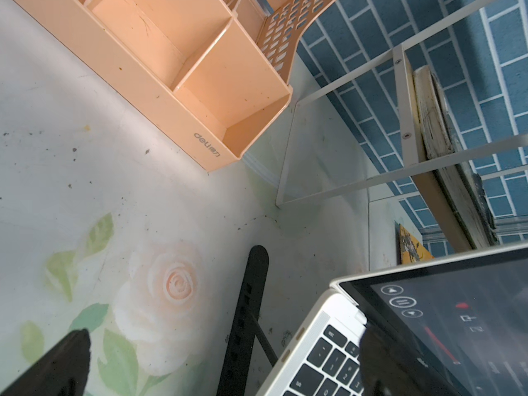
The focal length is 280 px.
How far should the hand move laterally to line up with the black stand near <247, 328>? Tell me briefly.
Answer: Roughly 0.020m right for the black stand near <247, 328>.
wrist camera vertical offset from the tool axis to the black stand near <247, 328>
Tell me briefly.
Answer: Should be 0.155m down.
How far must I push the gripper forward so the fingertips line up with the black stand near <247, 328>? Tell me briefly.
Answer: 0.107m.
